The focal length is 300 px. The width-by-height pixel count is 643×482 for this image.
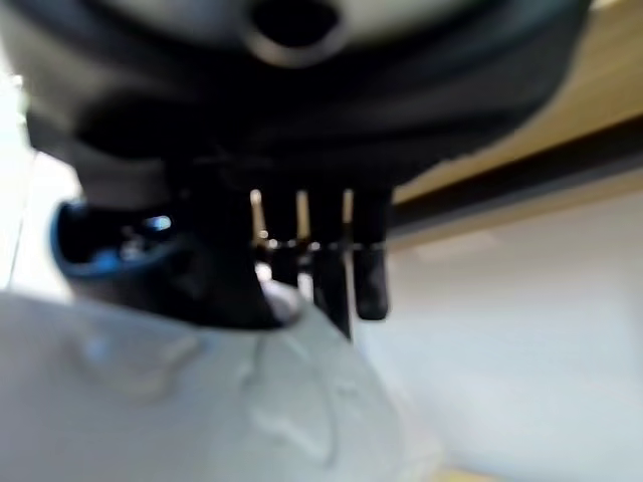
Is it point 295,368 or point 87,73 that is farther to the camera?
point 295,368

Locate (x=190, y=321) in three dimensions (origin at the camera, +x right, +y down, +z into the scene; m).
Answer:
(-0.028, 0.015, 0.064)

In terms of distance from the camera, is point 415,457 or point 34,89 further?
point 415,457

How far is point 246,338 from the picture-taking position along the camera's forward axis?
68 millimetres

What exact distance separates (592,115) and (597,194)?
67 millimetres

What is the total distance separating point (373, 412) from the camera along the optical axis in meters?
0.08

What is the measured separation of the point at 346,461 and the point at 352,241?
7.5 centimetres

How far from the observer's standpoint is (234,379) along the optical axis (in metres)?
0.06

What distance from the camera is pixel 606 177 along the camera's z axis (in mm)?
219

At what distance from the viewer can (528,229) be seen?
27.5cm

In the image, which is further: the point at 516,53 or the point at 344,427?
the point at 344,427

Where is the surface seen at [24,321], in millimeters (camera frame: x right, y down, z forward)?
(-45, 11, 45)

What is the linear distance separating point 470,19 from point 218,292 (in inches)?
2.48

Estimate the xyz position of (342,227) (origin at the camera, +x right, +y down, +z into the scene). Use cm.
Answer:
(0.8, -1.0, 12.3)

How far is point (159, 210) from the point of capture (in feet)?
0.20

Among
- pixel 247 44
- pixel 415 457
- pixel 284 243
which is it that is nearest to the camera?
pixel 247 44

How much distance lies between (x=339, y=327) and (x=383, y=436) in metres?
0.05

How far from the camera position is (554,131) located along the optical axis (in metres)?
0.22

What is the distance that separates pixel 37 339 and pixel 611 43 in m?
0.25

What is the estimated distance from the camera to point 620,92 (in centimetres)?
17.8

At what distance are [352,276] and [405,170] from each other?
7.2 centimetres

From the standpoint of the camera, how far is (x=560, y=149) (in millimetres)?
233

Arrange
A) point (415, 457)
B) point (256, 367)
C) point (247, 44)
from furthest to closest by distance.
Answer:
point (415, 457) → point (256, 367) → point (247, 44)
